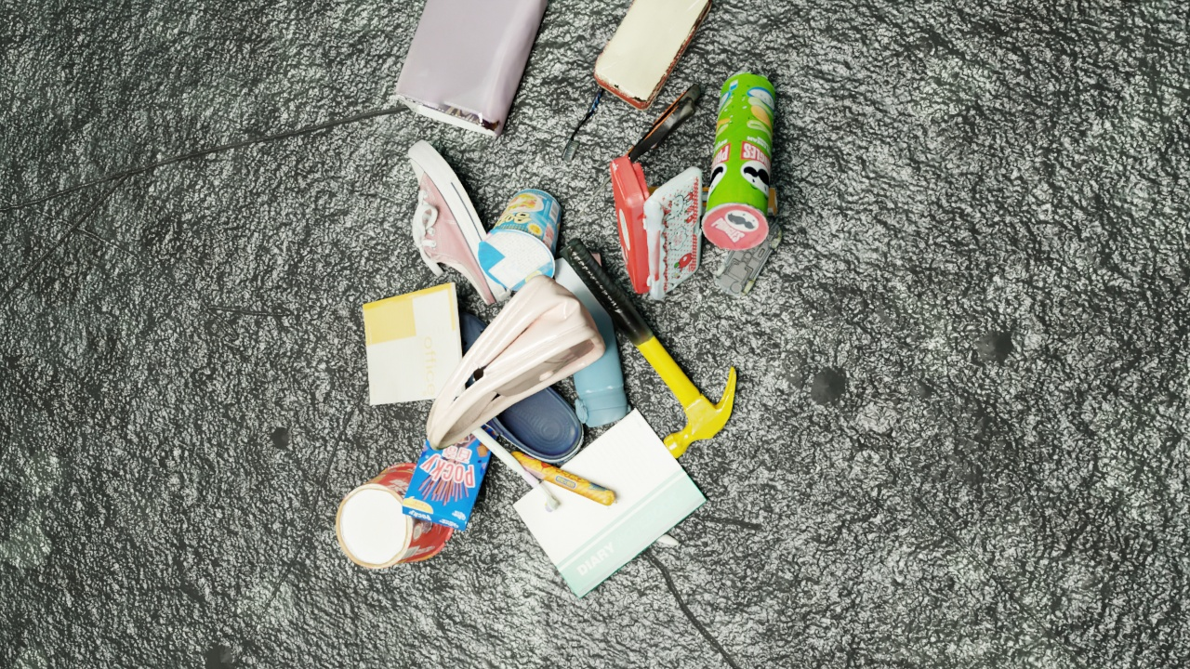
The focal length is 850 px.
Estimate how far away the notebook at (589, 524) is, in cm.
109.8
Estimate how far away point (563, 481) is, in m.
1.08
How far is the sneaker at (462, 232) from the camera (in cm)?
112.9
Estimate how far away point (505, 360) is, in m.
0.92
